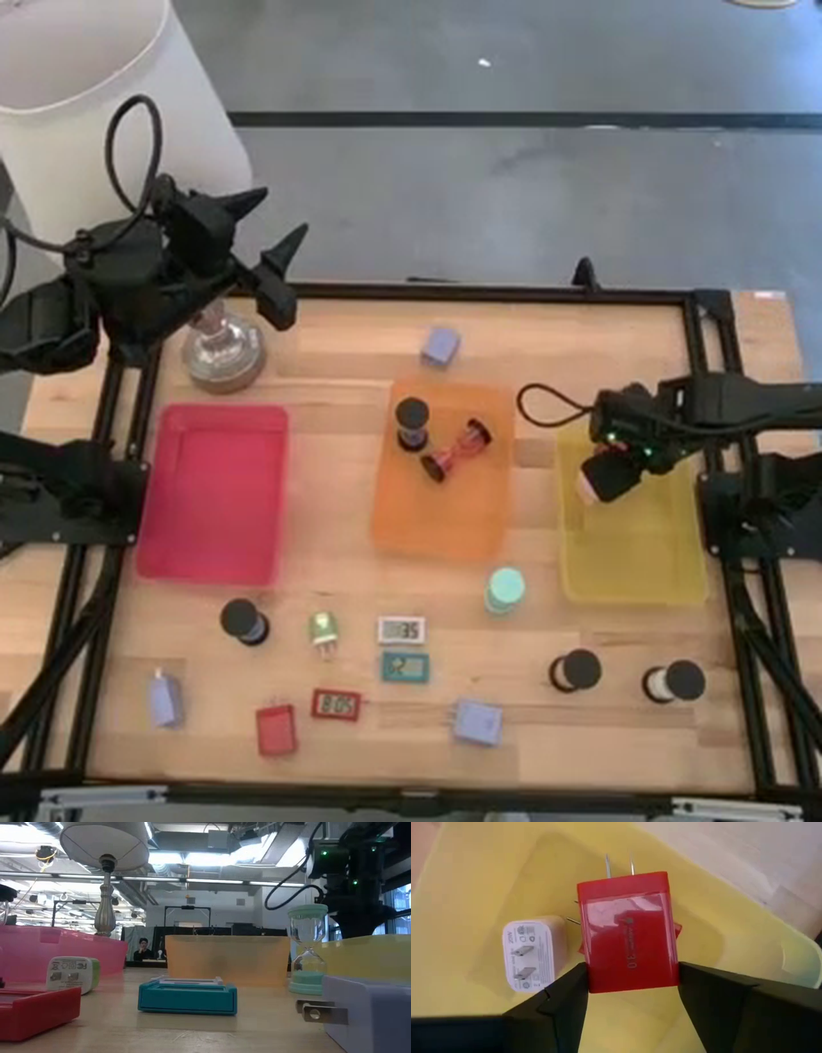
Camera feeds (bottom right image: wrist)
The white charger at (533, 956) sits 0.116 meters from the camera.
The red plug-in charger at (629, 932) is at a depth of 0.098 meters.
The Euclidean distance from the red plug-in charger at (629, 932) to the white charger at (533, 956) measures 0.057 meters.
